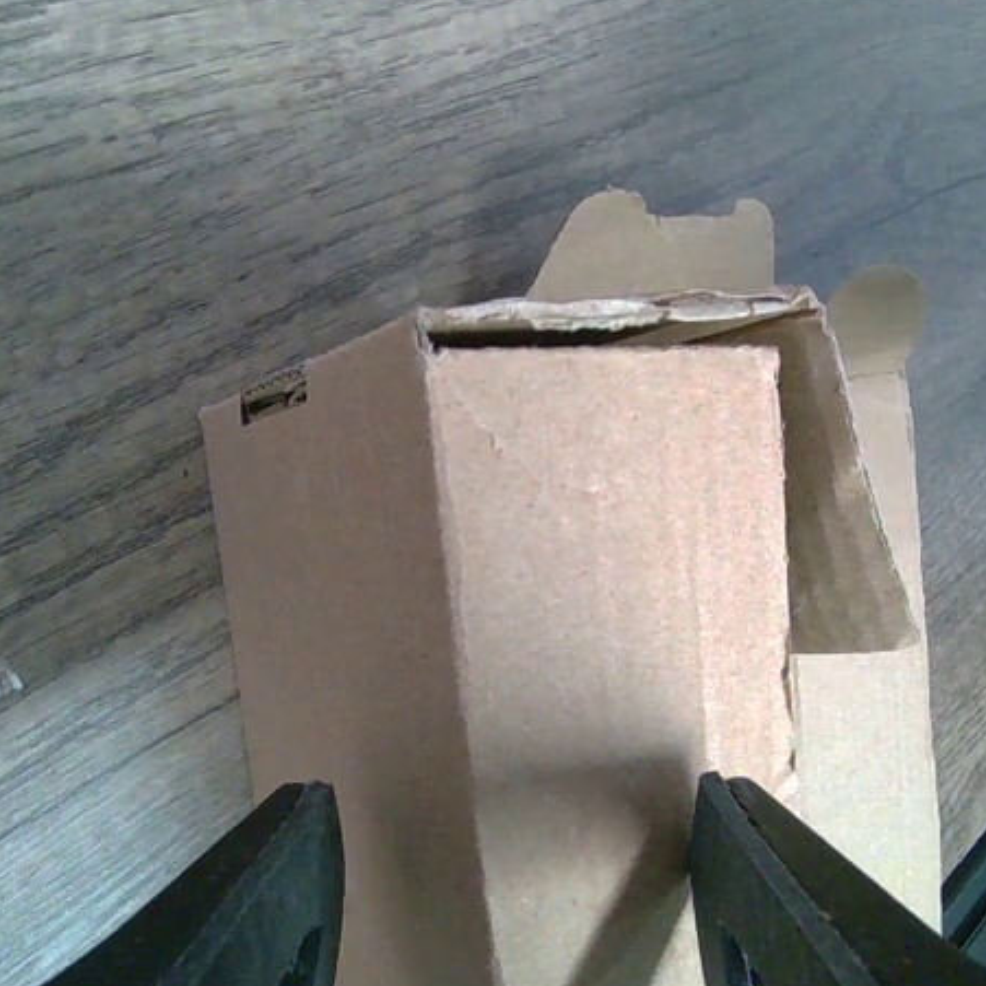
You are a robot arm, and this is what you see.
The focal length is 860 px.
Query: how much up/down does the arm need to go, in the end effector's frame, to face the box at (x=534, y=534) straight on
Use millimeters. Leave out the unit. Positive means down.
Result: -36
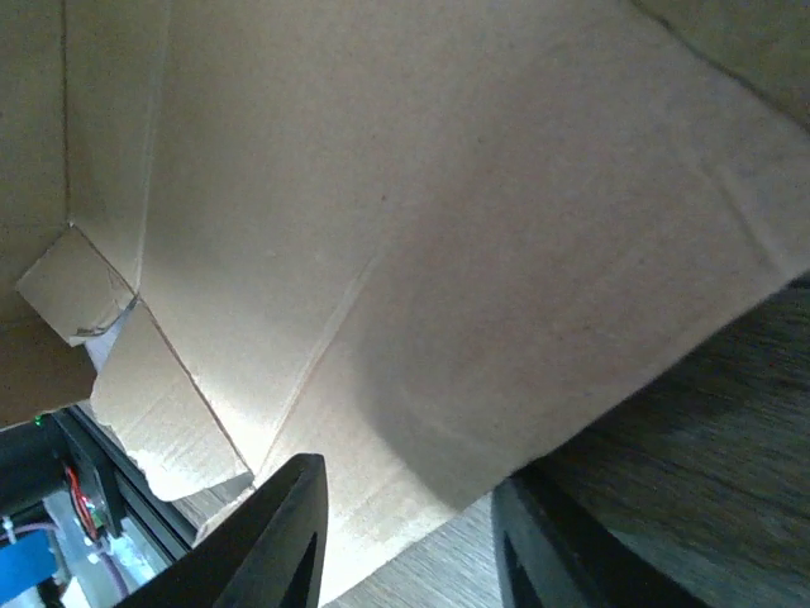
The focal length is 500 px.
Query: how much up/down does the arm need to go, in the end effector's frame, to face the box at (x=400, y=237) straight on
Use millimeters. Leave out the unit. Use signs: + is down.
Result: -43
